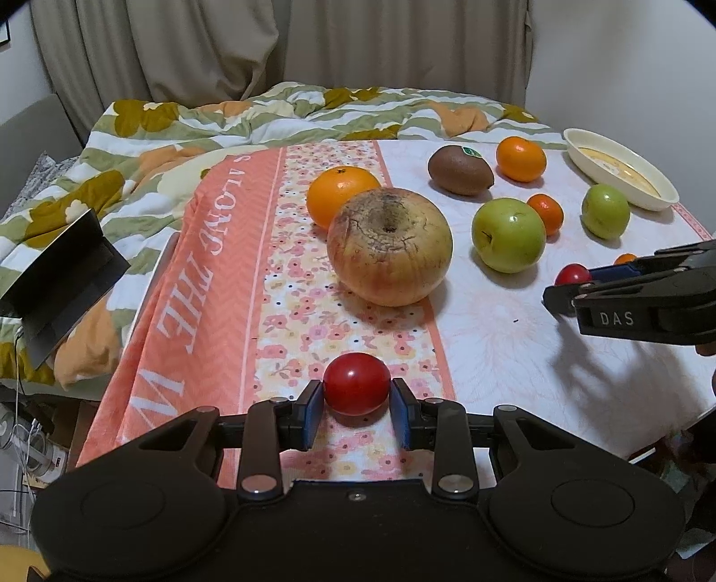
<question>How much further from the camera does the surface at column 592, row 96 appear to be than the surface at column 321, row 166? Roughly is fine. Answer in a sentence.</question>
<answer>Along the optical axis, the surface at column 592, row 96 lies beyond the surface at column 321, row 166 by 45 cm.</answer>
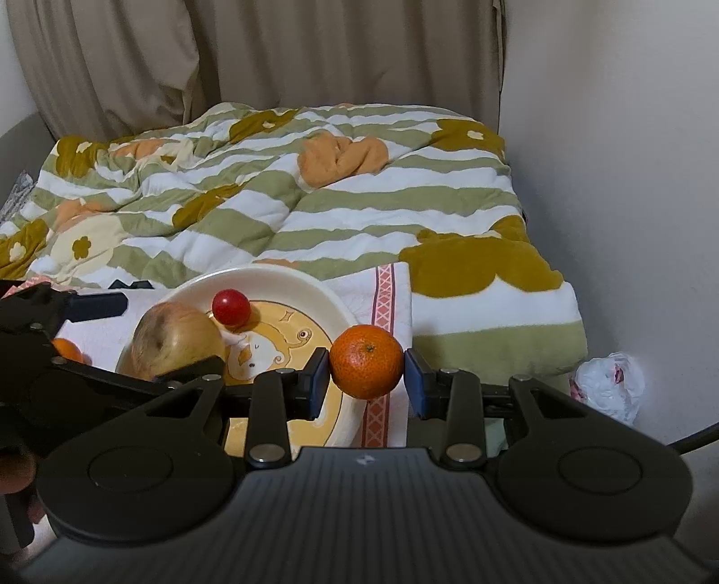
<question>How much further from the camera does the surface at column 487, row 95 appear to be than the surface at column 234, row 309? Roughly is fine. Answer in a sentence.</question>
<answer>Along the optical axis, the surface at column 487, row 95 lies beyond the surface at column 234, row 309 by 78 cm.</answer>
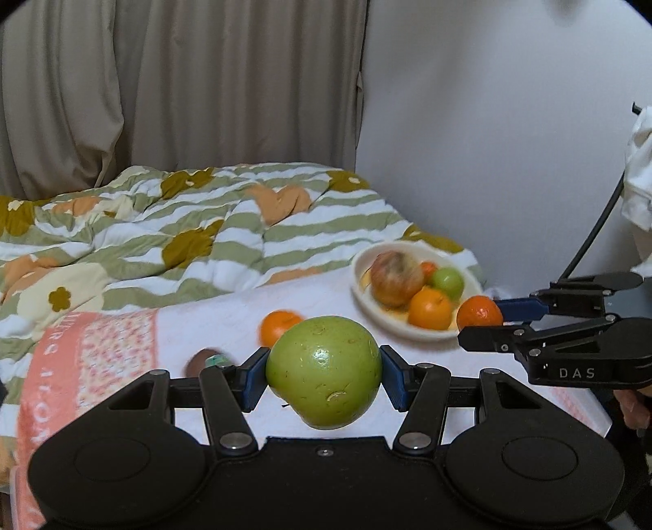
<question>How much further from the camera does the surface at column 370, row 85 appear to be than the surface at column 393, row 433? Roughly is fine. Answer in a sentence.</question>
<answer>Along the optical axis, the surface at column 370, row 85 lies beyond the surface at column 393, row 433 by 91 cm.</answer>
